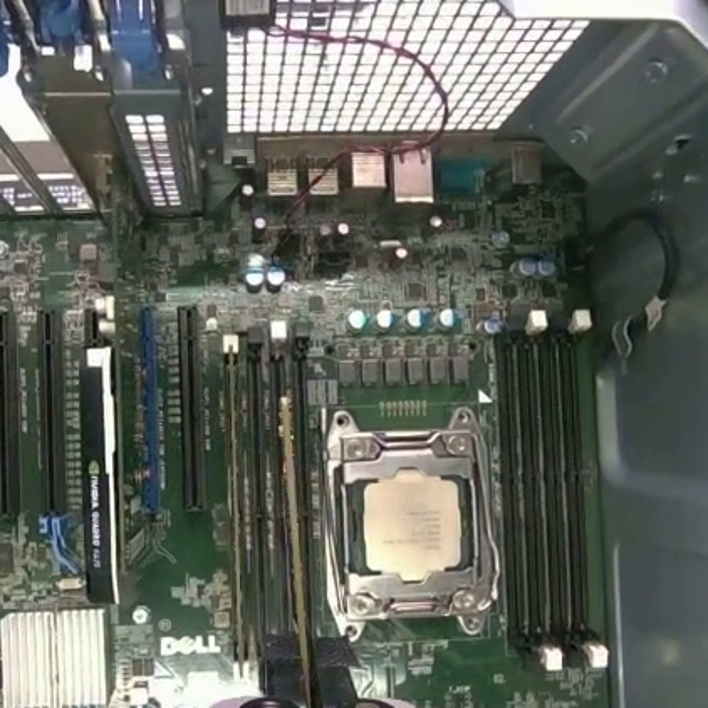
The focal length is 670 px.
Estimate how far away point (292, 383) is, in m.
0.299
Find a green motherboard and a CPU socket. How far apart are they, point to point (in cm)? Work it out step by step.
Green motherboard: at (395, 306), depth ≈ 30.4 cm
CPU socket: at (410, 544), depth ≈ 29.3 cm
Offset in the image plane ≈ 10.7 cm
Depth offset = 30.4 − 29.3 = 1.1 cm
Total distance = √(offset in the image plane² + depth offset²) = √(10.7² + 1.1²) = 10.8 cm
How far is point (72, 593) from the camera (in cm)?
29.2
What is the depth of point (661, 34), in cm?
18.3
